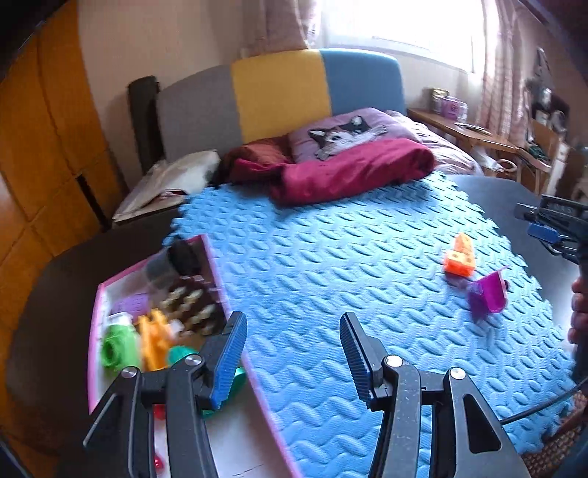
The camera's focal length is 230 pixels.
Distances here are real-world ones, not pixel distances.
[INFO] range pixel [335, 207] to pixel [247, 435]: 12.5 inches
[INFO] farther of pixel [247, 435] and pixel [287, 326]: pixel [287, 326]
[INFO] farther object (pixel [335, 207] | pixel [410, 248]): pixel [335, 207]
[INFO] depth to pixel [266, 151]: 23.4 inches
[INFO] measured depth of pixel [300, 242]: 11.5 inches
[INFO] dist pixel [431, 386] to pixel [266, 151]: 25.6 inches
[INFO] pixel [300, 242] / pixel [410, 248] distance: 5.7 inches
